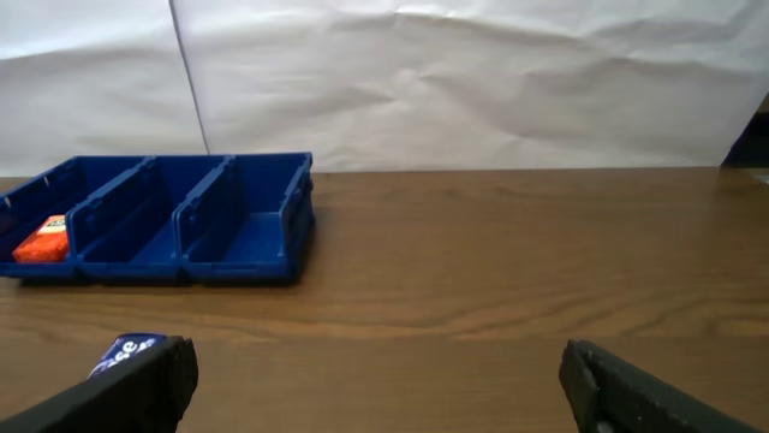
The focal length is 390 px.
Question: Do the jaws appear to the right of the orange box located at [43, 247]?
(A) No
(B) Yes
Answer: B

Question: Identify the direction, left or right, in which the blue tray located at [204, 217] must move to be horizontally centred in the picture.
(A) left
(B) right
Answer: B

Question: Does moving the gripper forward 50 cm result in the fingertips passing the orange box located at [43, 247]?
(A) No
(B) Yes
Answer: B

